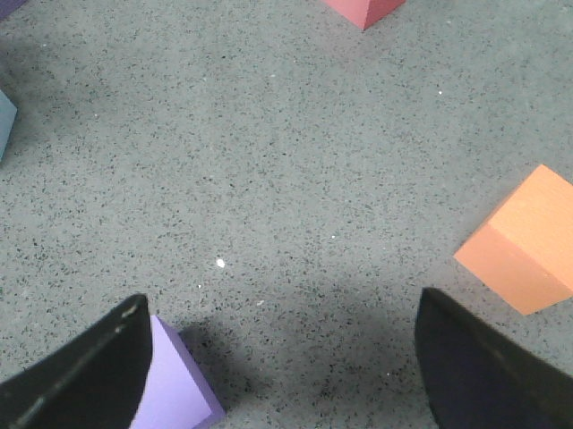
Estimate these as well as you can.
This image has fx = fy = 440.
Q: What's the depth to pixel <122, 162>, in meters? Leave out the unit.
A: 0.347
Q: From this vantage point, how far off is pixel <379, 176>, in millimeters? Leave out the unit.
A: 346
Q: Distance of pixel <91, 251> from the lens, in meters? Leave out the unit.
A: 0.315
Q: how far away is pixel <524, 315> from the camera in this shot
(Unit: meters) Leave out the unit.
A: 0.300
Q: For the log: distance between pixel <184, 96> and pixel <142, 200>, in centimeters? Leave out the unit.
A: 10.1
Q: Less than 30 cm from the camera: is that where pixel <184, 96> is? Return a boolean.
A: false
